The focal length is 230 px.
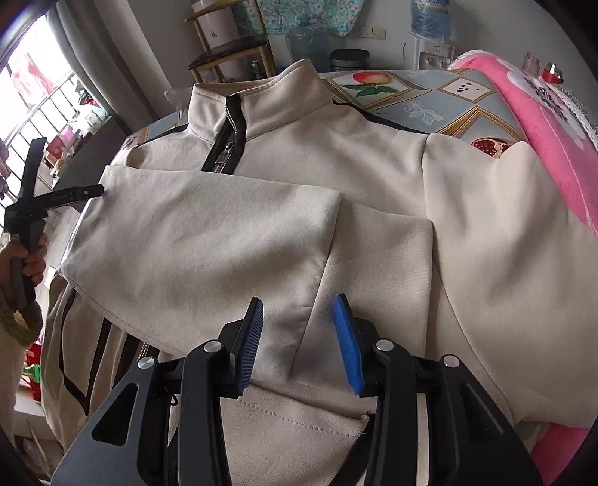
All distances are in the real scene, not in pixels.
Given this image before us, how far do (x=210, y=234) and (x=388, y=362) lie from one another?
15.1cm

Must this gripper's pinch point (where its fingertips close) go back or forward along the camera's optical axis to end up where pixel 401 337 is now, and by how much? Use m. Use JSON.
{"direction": "back", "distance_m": 0.021}

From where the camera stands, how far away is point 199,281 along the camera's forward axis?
0.497ft

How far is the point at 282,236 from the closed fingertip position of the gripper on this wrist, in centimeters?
4.9

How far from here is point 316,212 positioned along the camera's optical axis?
0.146 m

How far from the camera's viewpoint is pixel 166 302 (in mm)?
147

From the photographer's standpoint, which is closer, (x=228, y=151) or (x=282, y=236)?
(x=282, y=236)

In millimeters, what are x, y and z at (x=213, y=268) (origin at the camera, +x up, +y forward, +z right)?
(-15, 155, -59)

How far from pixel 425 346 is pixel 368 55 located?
147.7 centimetres

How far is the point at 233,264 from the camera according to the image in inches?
6.06

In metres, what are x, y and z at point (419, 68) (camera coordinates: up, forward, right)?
(1.105, 0.935, 0.758)

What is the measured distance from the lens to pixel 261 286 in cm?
14.3

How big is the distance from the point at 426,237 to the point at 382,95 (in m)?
0.221

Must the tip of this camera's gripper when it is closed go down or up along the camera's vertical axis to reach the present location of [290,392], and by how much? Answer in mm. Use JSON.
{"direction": "down", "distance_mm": 48}

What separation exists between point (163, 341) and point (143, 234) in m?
0.109

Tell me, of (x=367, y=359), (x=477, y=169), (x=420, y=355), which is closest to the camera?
(x=367, y=359)

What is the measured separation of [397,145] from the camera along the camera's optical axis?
0.583 feet

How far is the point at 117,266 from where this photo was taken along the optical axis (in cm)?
18.0

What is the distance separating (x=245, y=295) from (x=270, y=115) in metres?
0.176

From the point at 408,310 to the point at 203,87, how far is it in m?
0.314

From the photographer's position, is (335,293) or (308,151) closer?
(335,293)

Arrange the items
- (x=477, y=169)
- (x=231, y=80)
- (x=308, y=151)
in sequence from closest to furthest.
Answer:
(x=477, y=169) → (x=308, y=151) → (x=231, y=80)

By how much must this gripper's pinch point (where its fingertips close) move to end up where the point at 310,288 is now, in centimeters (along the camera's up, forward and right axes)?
(1.2, 0.5, 0.7)

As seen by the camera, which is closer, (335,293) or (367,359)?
(367,359)

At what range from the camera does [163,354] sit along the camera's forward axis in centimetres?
13.7

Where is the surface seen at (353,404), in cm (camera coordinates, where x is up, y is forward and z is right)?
(-8.8, 10.3, 3.2)

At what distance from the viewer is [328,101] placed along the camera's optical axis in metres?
0.199
